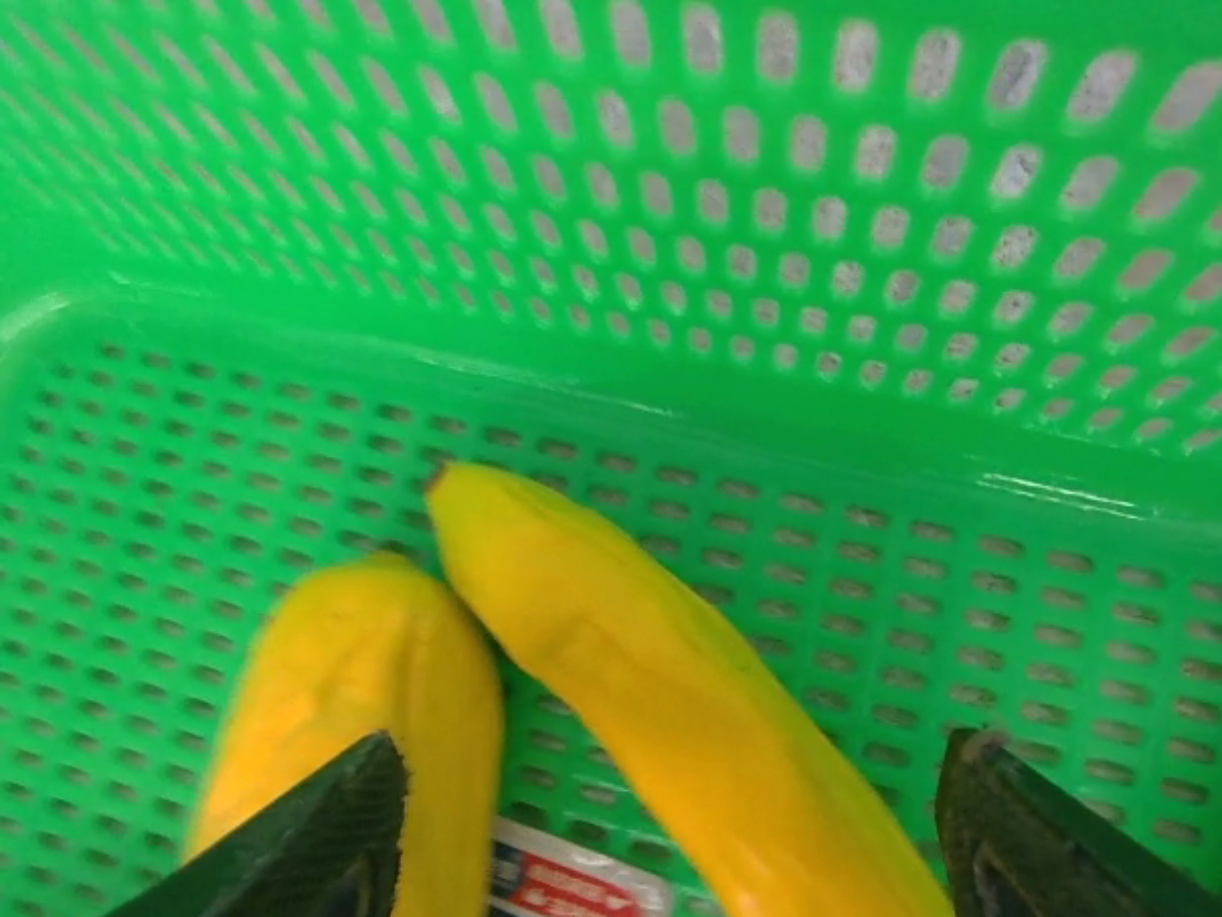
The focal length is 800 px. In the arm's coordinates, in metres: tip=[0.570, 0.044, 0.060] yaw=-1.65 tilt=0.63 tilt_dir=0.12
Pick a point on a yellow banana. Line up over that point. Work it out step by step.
Yellow banana: pixel (684, 699)
Going straight down, the gripper lands at: (695, 742)
Offset right in the picture ~ -0.002 m
Offset up in the picture ~ 0.006 m
Picture right, in the arm's axes = (cos(yaw), sin(yaw)) = (cos(-1.65), sin(-1.65)) = (-0.079, -0.997)
Picture up, in the arm's axes = (-sin(yaw), cos(yaw)) = (0.997, -0.079)
Move = offset right * picture right + offset up * picture up = -0.002 * (-0.079, -0.997) + 0.006 * (0.997, -0.079) = (0.006, 0.002) m
New position = tip + move = (0.570, 0.044) + (0.006, 0.002) = (0.576, 0.046) m
Length of the move = sqrt(0.006**2 + 0.002**2) = 0.006 m
Lined up before moving (within 0.02 m)? 0.006 < 0.02, so yes
